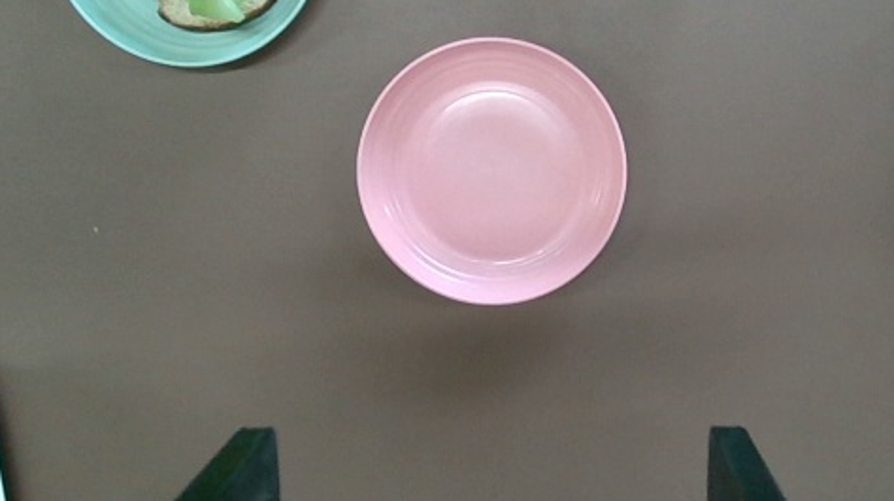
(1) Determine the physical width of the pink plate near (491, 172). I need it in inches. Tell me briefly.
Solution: In reality, the pink plate near (491, 172) is 7.8 inches wide.
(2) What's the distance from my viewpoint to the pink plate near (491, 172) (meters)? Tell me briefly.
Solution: The camera sees the pink plate near (491, 172) at a depth of 0.558 meters.
